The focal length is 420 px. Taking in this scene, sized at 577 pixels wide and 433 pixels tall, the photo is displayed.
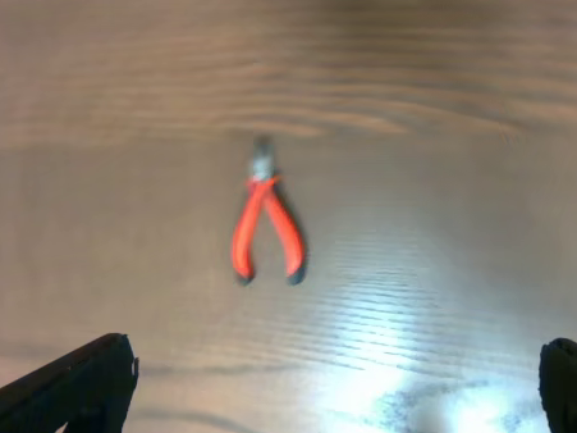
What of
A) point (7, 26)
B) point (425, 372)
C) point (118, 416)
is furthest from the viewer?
point (7, 26)

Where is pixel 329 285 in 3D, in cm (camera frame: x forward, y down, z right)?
(31.7, 5.2, 3.2)

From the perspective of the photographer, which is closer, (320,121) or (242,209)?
(320,121)

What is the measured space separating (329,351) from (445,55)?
23.5 centimetres

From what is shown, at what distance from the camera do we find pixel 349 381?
1.055 feet

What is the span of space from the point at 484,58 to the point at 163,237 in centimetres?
27.9

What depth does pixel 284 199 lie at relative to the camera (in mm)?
320

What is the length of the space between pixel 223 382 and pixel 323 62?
26.7 centimetres

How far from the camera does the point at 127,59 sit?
34.5 cm

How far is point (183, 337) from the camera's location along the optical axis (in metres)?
0.359

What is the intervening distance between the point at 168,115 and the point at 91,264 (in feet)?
0.476

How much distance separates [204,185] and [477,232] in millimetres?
211

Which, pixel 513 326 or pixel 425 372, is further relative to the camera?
pixel 425 372

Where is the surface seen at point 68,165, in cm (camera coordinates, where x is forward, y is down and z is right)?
(37.1, -4.3, -18.3)

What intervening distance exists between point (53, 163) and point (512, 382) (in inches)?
16.05

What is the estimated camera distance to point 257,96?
1.041 feet

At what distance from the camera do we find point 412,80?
0.929 feet

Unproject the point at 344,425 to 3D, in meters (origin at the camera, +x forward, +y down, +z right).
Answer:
(0.327, 0.166, 0.045)

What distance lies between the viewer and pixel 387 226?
0.983ft

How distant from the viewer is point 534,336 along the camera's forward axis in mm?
278

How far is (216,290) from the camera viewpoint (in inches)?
13.58

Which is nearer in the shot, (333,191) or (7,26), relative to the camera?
(333,191)

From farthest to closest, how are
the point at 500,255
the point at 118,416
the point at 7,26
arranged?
1. the point at 7,26
2. the point at 500,255
3. the point at 118,416
